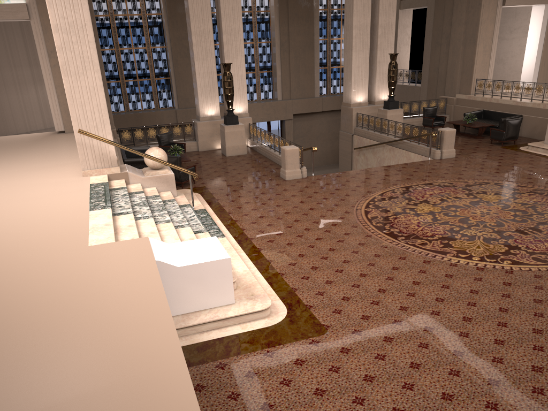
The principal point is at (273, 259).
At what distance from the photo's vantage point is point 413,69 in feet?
85.9

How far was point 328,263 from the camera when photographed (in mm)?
7590

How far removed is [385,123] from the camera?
1607cm

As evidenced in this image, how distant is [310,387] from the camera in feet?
16.0

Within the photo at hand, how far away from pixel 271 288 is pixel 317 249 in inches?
62.5

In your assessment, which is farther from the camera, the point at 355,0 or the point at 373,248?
the point at 355,0

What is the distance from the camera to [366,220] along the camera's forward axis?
30.7 feet

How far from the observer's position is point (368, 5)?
655 inches

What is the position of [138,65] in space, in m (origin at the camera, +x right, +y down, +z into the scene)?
(-6.20, -8.89, 21.54)

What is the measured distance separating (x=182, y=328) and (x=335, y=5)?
22.6 m

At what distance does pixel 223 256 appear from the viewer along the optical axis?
6.01m

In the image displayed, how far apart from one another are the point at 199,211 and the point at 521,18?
20.8m

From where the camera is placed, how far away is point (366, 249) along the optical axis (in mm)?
8032

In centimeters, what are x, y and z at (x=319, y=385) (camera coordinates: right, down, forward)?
(47, 131, 491)

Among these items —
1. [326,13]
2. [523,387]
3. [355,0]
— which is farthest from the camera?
[326,13]

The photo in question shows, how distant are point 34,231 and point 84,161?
3.20 meters

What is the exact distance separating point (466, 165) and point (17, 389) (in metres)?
12.3

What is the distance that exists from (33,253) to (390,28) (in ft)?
51.8

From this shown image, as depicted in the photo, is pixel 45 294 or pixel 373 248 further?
pixel 373 248

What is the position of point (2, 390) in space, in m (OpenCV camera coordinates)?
(-2.04, 0.98, 3.54)

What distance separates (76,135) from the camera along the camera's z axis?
9.26 meters

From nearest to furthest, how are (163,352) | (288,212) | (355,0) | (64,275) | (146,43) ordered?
(163,352) < (64,275) < (288,212) < (355,0) < (146,43)

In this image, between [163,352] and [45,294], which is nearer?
[163,352]
